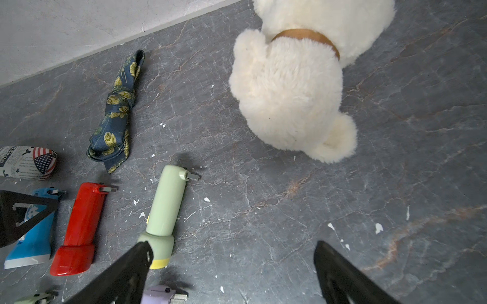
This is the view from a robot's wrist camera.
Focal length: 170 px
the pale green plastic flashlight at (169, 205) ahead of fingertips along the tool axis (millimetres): 109
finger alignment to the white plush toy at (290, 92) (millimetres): 48 right, 65 up
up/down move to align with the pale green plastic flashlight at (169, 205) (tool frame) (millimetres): 72 down
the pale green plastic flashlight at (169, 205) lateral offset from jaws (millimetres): 88 left
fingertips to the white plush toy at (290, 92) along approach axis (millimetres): 95
